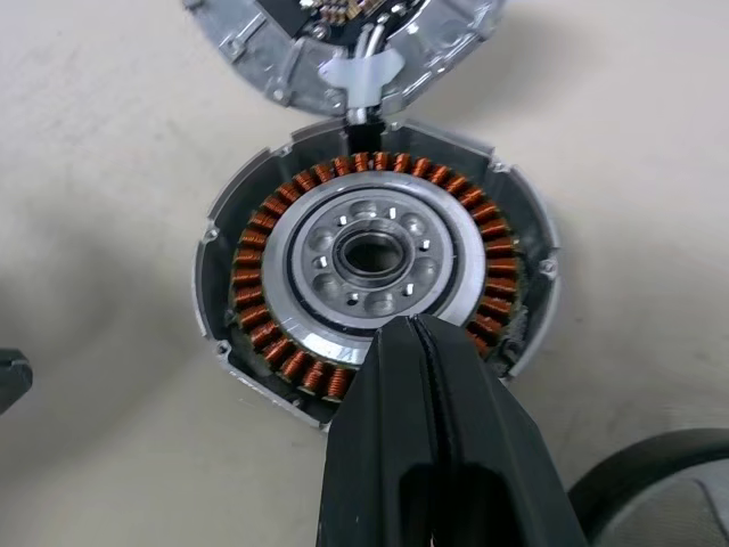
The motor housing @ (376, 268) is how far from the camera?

About 13.0 cm

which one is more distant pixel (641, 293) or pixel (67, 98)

Pixel (67, 98)

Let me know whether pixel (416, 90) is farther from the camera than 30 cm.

Nope

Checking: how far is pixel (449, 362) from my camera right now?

About 7.2 cm

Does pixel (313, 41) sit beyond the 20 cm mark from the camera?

Nope

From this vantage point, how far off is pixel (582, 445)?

About 11.9 cm

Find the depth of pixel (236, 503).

About 11.9 cm

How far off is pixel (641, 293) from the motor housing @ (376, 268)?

About 8.1 cm

